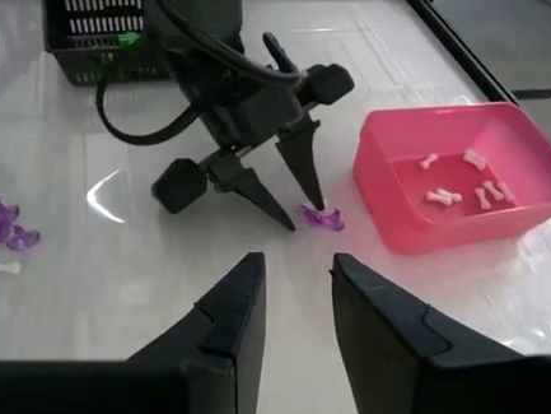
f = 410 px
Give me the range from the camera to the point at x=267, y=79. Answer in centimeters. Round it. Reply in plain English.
The distance from the camera to the point at x=267, y=79 is 26 centimeters.

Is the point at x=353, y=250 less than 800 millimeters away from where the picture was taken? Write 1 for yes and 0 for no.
1

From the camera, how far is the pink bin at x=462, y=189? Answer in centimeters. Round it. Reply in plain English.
From the viewpoint of this photo, the pink bin at x=462, y=189 is 44 centimeters away.

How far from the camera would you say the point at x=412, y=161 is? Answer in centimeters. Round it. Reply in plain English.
From where the picture was taken, the point at x=412, y=161 is about 45 centimeters away.

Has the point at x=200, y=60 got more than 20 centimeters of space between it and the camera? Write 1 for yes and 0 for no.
1

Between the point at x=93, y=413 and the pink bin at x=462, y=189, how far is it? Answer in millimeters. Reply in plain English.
The distance from the pink bin at x=462, y=189 to the point at x=93, y=413 is 456 millimeters.

